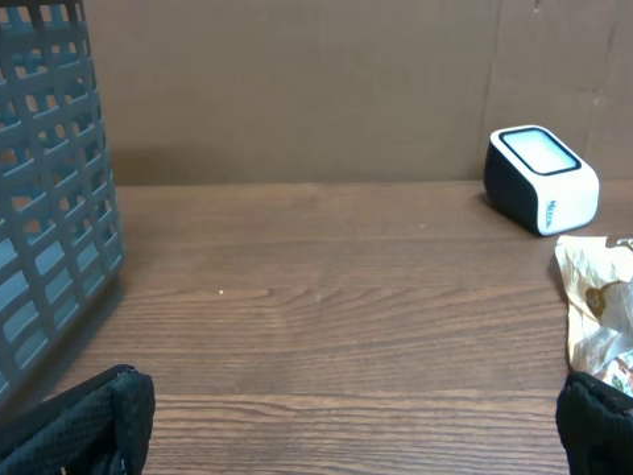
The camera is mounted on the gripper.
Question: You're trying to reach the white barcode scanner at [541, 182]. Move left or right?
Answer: Right.

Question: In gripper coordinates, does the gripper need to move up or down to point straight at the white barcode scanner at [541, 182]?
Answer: Move down.

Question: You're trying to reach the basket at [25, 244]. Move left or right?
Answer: Left.

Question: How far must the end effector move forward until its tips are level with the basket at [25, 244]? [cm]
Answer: Roughly 15.6 cm.

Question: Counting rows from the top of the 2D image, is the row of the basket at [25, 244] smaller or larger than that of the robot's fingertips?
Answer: The row number is smaller for the basket at [25, 244].

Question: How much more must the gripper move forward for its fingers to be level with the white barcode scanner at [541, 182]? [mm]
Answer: 367 mm in the pointing direction.

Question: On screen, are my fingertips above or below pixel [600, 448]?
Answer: The fingertips appear above pixel [600, 448] in the photo.

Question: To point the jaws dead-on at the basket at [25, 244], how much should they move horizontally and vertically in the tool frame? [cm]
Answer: It's 19.5 cm left and 4.4 cm down in the gripper's frame.

